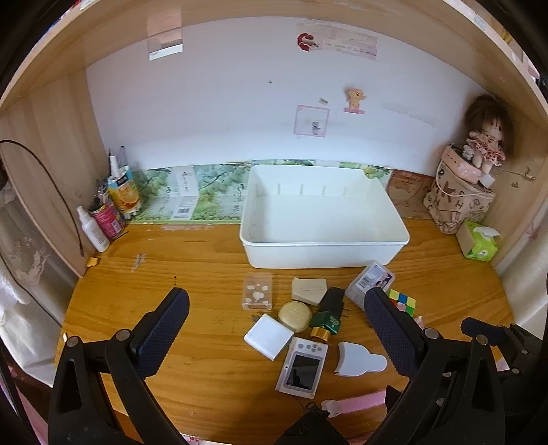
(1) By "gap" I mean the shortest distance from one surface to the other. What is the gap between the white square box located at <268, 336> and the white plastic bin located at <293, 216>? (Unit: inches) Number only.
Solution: 3.7
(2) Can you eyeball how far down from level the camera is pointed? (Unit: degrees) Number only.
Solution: 45
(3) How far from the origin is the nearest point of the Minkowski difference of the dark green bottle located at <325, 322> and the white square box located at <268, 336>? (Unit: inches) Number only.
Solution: 1.0
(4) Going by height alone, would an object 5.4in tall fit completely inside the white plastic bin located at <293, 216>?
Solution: no
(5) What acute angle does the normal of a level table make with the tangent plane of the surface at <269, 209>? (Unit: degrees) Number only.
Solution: 89
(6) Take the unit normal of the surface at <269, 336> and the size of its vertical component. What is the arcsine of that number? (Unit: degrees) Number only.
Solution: 89
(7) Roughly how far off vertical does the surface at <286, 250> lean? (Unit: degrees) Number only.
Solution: 5
